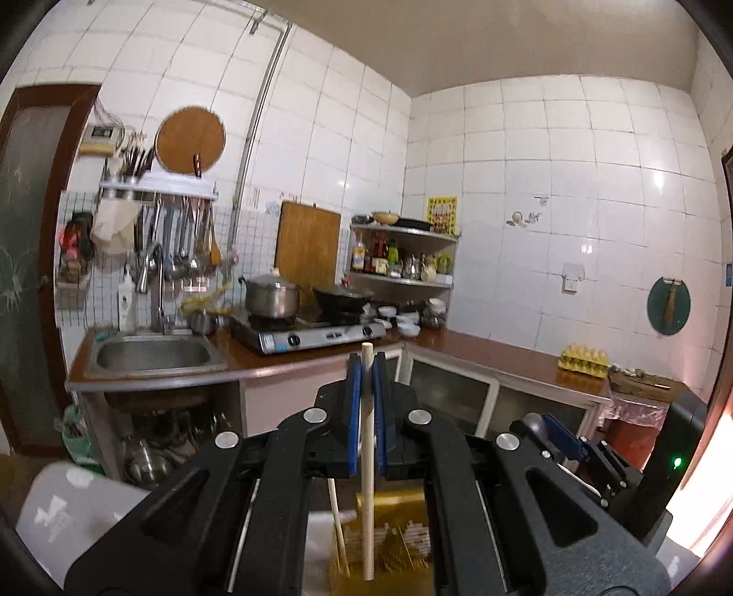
Between the sink seen at (154, 355) and the pot seen at (273, 298), what's closest to the camera? Use a full sentence.
In the depth comparison of the sink seen at (154, 355) and the pot seen at (273, 298), the closer one is the sink.
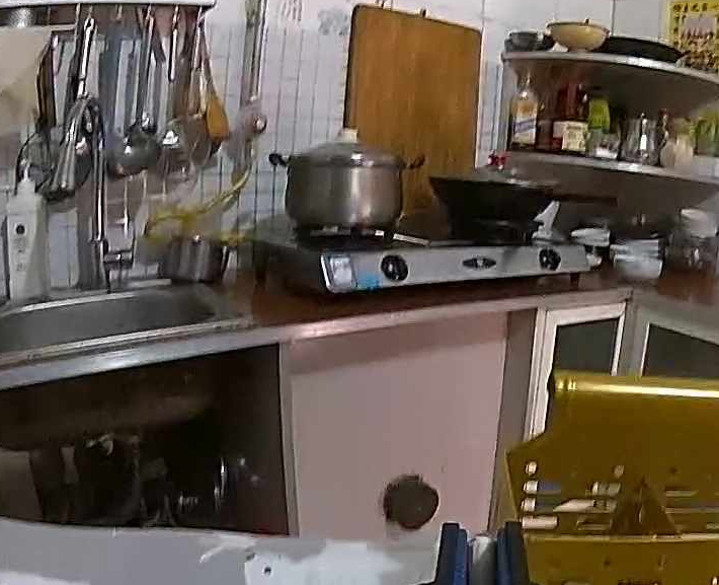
Between point (148, 201) and point (355, 488), what's closest to the camera? Use a full sentence.
In the depth comparison of point (148, 201) and point (355, 488), the closer one is point (355, 488).
